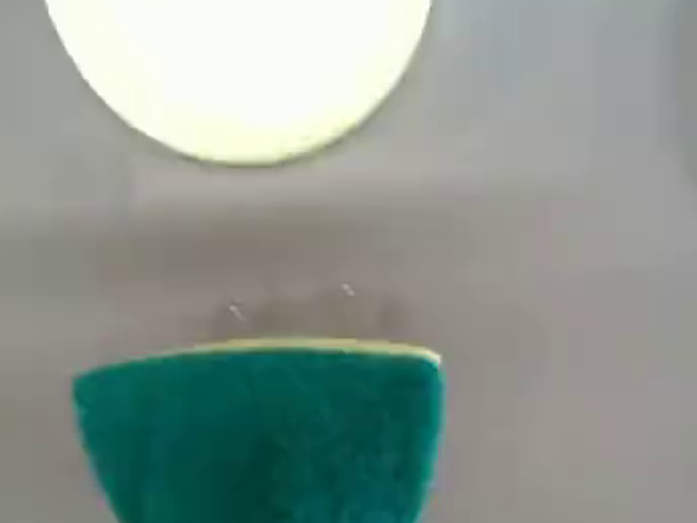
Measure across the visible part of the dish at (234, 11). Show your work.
Physical size ≈ 11.5 cm
Edges: (53, 21), (426, 21)
Apparent size = 426 − 53 = 373 px
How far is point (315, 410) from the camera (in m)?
0.120
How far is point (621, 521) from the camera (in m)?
0.354
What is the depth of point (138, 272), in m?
0.311
